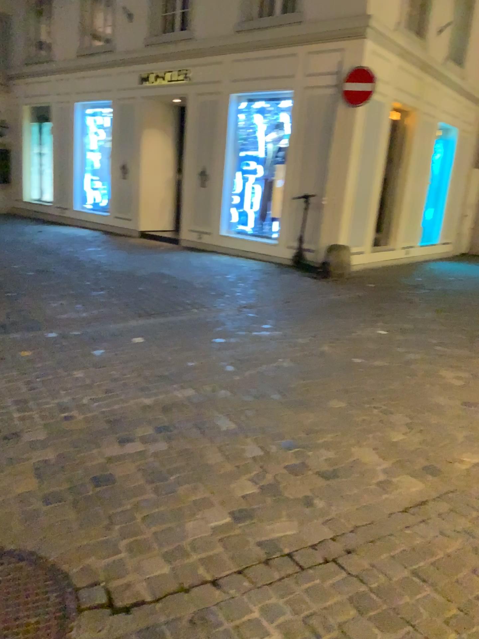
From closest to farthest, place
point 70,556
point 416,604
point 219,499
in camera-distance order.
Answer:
point 416,604 < point 70,556 < point 219,499

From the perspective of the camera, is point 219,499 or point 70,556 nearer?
point 70,556

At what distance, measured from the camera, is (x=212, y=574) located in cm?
188

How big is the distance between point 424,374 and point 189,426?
2.02 m

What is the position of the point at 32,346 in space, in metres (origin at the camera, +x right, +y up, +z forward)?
(-1.56, -0.26, 4.02)

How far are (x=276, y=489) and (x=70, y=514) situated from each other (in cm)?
90

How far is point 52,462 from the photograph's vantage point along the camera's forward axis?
2.46 m

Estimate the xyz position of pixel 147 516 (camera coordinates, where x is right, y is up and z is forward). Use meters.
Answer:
(-0.37, -0.83, 2.14)

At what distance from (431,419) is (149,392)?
1.76 m

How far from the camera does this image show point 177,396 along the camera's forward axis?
330 cm

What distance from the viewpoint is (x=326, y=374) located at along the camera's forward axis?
153 inches

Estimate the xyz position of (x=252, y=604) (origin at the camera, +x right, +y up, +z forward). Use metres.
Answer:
(0.04, -0.96, 1.74)

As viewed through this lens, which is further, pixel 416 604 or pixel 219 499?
pixel 219 499

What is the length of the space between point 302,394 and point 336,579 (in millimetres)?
1667

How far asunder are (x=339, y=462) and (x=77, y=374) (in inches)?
71.8

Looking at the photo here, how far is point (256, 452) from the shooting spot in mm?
2723

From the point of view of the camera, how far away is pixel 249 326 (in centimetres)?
496

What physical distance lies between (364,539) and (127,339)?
2.73 metres

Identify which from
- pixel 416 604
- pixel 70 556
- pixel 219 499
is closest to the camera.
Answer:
pixel 416 604

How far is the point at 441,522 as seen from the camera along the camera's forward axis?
7.44 feet

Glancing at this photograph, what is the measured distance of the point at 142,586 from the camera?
1802 millimetres

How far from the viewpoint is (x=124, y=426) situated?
9.35ft
